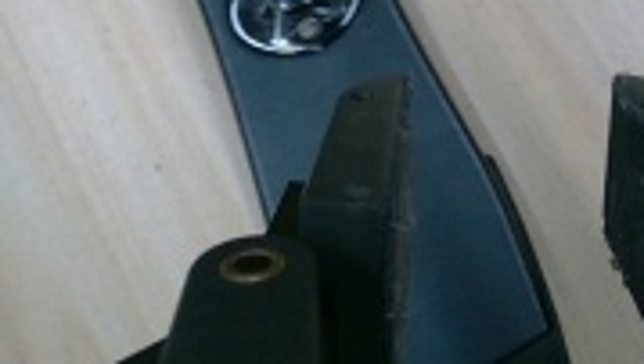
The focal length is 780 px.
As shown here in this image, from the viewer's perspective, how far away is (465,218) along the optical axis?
6.24 inches

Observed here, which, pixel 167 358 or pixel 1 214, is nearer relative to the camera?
pixel 167 358

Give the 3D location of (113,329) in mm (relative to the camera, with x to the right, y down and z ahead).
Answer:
(-43, 31, 178)

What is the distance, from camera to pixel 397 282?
0.259 feet

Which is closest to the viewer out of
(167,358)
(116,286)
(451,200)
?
(167,358)

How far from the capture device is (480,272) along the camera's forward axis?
0.15 metres

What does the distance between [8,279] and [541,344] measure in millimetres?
114

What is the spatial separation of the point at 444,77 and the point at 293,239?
108mm

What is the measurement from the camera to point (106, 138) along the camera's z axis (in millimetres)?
186

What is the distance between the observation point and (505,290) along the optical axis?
0.15 m

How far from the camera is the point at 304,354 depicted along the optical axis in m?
0.06

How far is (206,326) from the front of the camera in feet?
0.22

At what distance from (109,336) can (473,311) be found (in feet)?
0.26

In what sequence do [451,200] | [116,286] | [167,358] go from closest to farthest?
[167,358]
[451,200]
[116,286]

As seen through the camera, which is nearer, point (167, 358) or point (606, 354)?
point (167, 358)

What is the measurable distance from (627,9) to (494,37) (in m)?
0.03

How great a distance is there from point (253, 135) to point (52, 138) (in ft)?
0.17

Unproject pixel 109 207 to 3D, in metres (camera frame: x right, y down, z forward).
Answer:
(-0.046, 0.005, 0.183)

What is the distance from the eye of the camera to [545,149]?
171 mm

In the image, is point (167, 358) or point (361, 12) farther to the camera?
point (361, 12)

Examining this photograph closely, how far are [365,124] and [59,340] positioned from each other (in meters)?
0.11

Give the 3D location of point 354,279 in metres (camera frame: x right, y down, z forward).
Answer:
(0.003, 0.009, 0.075)

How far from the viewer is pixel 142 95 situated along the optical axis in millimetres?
186
